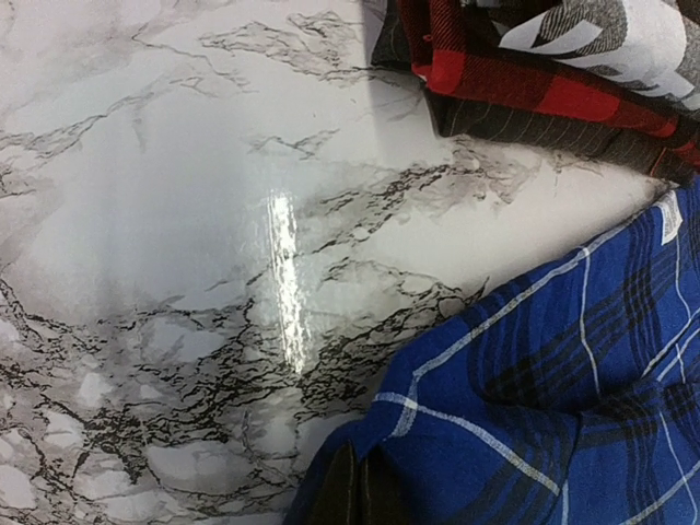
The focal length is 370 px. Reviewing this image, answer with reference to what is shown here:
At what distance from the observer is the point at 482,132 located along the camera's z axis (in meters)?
0.15

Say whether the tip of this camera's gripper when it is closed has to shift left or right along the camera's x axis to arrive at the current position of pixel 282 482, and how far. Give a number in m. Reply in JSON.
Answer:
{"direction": "left", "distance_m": 0.029}

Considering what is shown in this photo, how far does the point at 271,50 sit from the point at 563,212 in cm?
16.4

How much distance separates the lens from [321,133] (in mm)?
140

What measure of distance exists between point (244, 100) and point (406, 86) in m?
0.07

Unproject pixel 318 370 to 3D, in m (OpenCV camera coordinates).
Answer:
(-0.014, 0.037, 0.132)

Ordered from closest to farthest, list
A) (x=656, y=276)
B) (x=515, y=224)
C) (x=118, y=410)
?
(x=118, y=410)
(x=515, y=224)
(x=656, y=276)

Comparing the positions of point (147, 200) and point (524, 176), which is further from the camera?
point (524, 176)

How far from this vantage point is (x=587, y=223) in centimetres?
18.0

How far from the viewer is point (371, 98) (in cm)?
14.7

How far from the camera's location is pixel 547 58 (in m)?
0.10

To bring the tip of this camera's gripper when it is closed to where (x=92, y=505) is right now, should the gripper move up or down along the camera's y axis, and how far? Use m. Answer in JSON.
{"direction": "down", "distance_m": 0.041}

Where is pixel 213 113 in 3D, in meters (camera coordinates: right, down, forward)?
(-0.056, -0.061, 0.128)

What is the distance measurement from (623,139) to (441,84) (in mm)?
124

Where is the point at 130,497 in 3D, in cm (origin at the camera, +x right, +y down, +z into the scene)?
(-8.7, 8.8, 10.5)

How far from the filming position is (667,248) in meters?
0.19

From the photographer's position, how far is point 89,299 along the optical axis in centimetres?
10.9

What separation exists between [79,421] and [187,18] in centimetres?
17.3

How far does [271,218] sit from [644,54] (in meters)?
0.14

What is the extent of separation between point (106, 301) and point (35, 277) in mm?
34

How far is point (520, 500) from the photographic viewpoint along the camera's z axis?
0.09m

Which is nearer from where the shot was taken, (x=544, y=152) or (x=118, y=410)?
(x=118, y=410)

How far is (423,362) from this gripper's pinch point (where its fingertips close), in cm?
4.3

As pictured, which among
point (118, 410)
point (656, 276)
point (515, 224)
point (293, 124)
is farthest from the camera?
point (656, 276)

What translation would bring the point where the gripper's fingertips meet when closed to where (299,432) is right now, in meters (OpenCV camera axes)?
(-0.022, 0.007, 0.034)

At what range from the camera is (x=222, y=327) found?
0.404 ft

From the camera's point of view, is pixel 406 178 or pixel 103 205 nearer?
pixel 103 205
